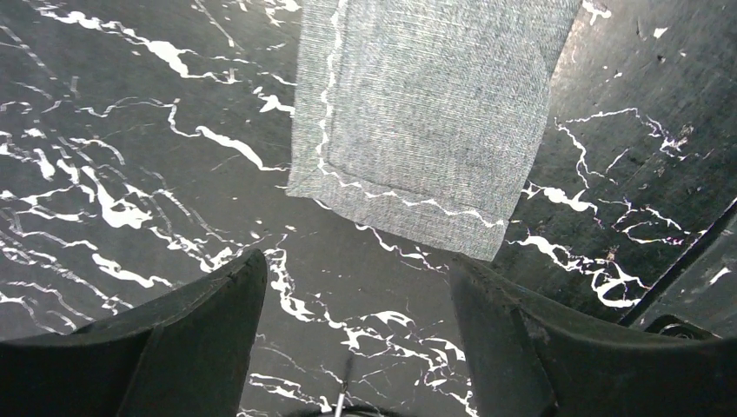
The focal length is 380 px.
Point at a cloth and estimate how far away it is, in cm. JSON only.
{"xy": [426, 71], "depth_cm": 18.6}
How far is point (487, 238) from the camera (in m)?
0.209
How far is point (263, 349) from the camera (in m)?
0.310
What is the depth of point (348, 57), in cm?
21.3
